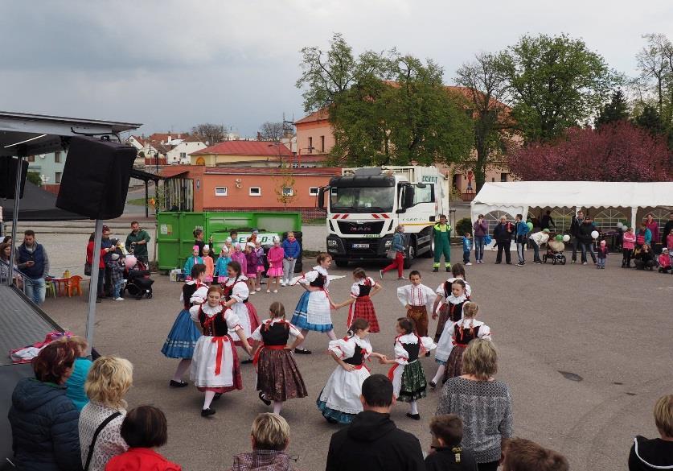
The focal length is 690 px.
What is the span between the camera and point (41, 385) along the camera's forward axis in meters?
4.69

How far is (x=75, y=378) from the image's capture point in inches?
195

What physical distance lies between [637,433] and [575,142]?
41.1 meters

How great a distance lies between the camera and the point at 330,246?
22.9 metres

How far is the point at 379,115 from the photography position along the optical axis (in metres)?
51.1

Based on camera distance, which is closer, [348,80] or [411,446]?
[411,446]

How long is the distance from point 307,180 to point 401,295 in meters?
41.7

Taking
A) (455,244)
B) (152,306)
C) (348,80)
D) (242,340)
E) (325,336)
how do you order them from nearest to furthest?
1. (242,340)
2. (325,336)
3. (152,306)
4. (455,244)
5. (348,80)

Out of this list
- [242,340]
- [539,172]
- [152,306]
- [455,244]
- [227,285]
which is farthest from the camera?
[539,172]

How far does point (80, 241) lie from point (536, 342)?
87.8 ft

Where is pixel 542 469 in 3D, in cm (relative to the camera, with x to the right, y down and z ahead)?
(104, 118, 349)

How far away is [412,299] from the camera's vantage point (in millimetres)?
10773

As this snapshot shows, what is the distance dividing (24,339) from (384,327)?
7.94 metres

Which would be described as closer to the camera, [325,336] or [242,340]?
[242,340]

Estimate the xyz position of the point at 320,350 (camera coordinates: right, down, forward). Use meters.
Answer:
(-0.27, 1.96, 11.81)

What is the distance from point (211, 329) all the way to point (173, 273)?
12356 millimetres

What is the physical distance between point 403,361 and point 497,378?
265cm

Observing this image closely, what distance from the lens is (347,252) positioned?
22.8 m

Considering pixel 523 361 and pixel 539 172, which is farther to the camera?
pixel 539 172

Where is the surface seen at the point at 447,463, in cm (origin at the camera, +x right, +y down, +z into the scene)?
(68, 140, 426)

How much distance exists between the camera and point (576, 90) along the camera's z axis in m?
57.2

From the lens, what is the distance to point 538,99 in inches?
2275

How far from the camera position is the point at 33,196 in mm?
14609
